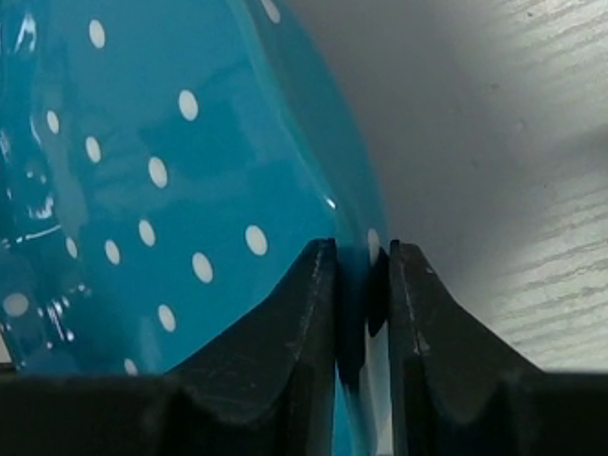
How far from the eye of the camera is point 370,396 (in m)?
0.144

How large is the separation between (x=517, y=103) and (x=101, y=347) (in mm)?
174

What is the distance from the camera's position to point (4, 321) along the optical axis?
10.60 inches

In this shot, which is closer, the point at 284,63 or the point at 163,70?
the point at 284,63

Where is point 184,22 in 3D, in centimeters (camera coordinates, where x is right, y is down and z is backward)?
(-3.1, -5.3, -18.3)

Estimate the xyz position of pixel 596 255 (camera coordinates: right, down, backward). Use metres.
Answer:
(0.070, 0.007, -0.169)

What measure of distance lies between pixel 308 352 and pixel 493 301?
0.112 meters

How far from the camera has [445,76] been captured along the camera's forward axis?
6.87 inches

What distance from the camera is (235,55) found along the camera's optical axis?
174mm

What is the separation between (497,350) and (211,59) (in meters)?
0.120

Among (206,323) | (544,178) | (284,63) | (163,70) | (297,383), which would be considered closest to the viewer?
(297,383)

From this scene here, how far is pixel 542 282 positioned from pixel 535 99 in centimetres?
4.7

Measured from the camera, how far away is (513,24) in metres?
0.160

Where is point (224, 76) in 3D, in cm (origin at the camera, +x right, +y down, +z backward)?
(-2.0, -3.8, -18.1)

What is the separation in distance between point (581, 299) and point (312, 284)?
0.090 m

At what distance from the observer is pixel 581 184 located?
0.165m

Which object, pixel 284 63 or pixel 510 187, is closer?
pixel 284 63

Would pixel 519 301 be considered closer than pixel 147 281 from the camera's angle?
Yes

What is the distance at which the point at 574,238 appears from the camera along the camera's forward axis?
171mm

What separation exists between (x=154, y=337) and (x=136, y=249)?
31 millimetres

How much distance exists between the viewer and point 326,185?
0.437 feet

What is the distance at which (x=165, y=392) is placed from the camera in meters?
0.040

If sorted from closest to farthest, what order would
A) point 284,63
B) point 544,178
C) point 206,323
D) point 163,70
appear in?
point 284,63
point 544,178
point 163,70
point 206,323
